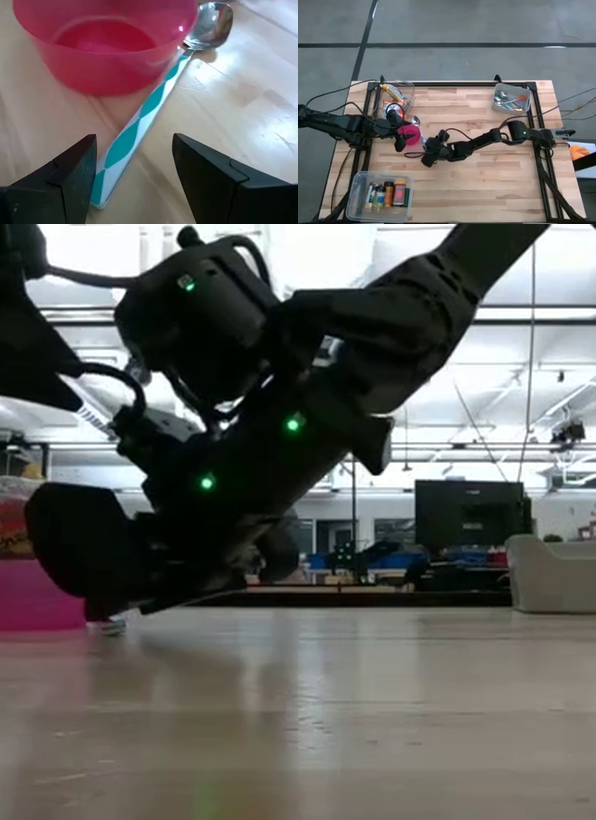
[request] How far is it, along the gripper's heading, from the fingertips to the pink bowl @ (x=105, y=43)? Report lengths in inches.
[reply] around 3.3 in
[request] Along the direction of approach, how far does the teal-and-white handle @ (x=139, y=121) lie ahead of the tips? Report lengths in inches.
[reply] around 0.8 in
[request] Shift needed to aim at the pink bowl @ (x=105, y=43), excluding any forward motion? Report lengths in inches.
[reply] left: 0.9 in, up: 1.9 in
